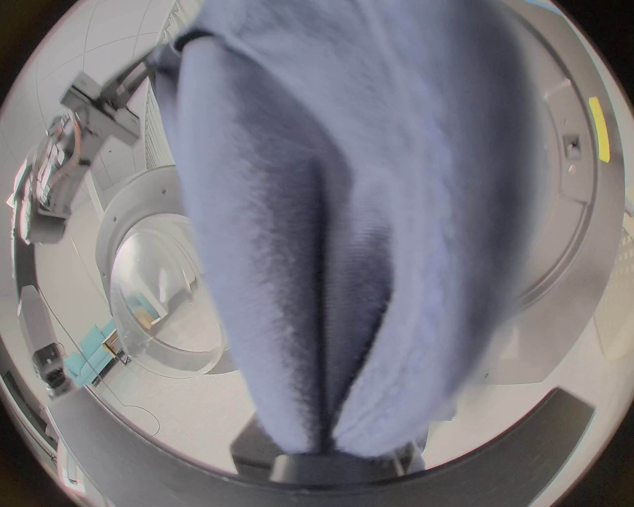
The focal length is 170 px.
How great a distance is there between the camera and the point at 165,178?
207 millimetres

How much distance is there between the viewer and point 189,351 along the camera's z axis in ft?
0.95

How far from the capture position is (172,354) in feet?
0.86
